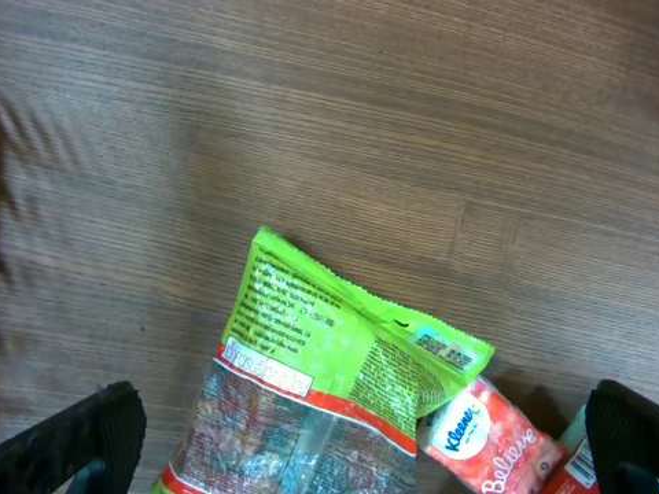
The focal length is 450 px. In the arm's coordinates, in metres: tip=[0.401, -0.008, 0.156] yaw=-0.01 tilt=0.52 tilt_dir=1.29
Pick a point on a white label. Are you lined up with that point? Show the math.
White label: pixel (264, 368)
Going straight down, the gripper lands at: (326, 326)
Error right in the picture ≈ -0.030 m
Error up in the picture ≈ -0.022 m
Picture right, in the arm's axes = (cos(yaw), sin(yaw)) = (cos(-0.01), sin(-0.01)) = (1.000, -0.010)
Picture up, in the arm's axes = (-sin(yaw), cos(yaw)) = (0.010, 1.000)
Move = error right * picture right + error up * picture up = -0.030 * (1.000, -0.010) + (-0.022) * (0.010, 1.000) = (-0.030, -0.022) m
Target = tip + move = (0.401, -0.008) + (-0.030, -0.022) = (0.371, -0.030) m
Length of the move = sqrt((-0.030)^2 + (-0.022)^2) = 0.037 m
Lined up (within 0.02 m)? 0.037 >= 0.02, so no
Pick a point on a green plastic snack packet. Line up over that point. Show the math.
Green plastic snack packet: pixel (341, 364)
Going straight down, the gripper lands at: (326, 326)
Error right in the picture ≈ 0.008 m
Error up in the picture ≈ -0.019 m
Picture right, in the arm's axes = (cos(yaw), sin(yaw)) = (cos(-0.01), sin(-0.01)) = (1.000, -0.010)
Picture up, in the arm's axes = (-sin(yaw), cos(yaw)) = (0.010, 1.000)
Move = error right * picture right + error up * picture up = 0.008 * (1.000, -0.010) + (-0.019) * (0.010, 1.000) = (0.008, -0.019) m
Target = tip + move = (0.401, -0.008) + (0.008, -0.019) = (0.409, -0.027) m
Length of the move = sqrt(0.008^2 + (-0.019)^2) = 0.021 m
Already lined up (within 0.02 m)? 0.021 >= 0.02, so no
